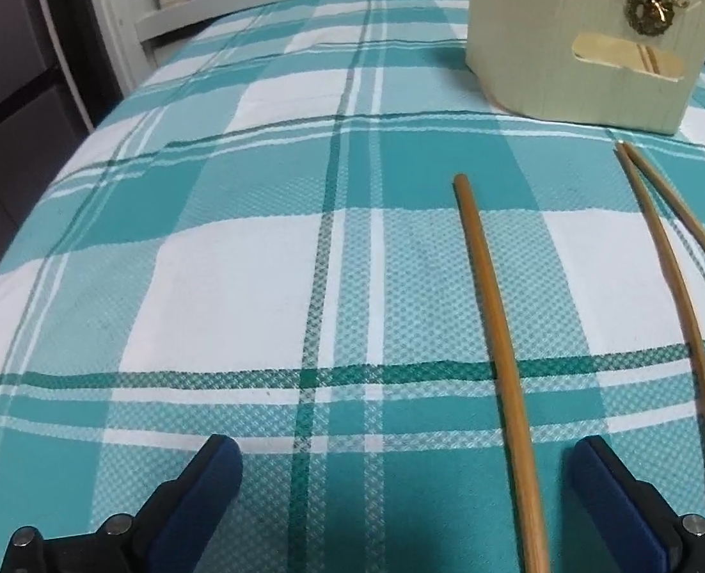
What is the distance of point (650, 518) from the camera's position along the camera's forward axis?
0.055m

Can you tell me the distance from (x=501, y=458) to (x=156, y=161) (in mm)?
257

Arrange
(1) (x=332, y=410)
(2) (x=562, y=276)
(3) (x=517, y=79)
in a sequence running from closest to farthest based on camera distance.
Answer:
(1) (x=332, y=410) < (2) (x=562, y=276) < (3) (x=517, y=79)

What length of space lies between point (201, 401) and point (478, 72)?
27.6 cm

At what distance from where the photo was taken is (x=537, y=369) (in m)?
0.115

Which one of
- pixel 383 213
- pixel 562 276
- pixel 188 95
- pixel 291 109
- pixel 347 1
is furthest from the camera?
pixel 347 1

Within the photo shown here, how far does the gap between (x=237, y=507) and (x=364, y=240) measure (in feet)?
0.356

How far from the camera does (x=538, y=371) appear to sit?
11.4 centimetres

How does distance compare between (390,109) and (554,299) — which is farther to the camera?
(390,109)

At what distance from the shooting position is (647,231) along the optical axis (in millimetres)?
148

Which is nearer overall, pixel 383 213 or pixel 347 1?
pixel 383 213

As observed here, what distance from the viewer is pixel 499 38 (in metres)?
0.201

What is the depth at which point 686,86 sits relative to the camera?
0.175 meters

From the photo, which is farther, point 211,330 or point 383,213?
point 383,213

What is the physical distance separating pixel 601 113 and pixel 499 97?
0.227 ft

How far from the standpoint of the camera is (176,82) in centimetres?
34.6

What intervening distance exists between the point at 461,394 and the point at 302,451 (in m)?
0.051

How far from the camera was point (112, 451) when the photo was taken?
0.113 m

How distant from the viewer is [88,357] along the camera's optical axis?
0.140 meters

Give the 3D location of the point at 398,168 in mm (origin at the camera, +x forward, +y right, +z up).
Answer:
(189, 22, 59)

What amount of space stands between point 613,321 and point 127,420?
7.12 inches

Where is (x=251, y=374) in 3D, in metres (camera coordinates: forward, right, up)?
(0.126, -0.034, -0.028)

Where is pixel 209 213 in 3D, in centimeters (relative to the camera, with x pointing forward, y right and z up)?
(18.5, -7.1, 3.7)
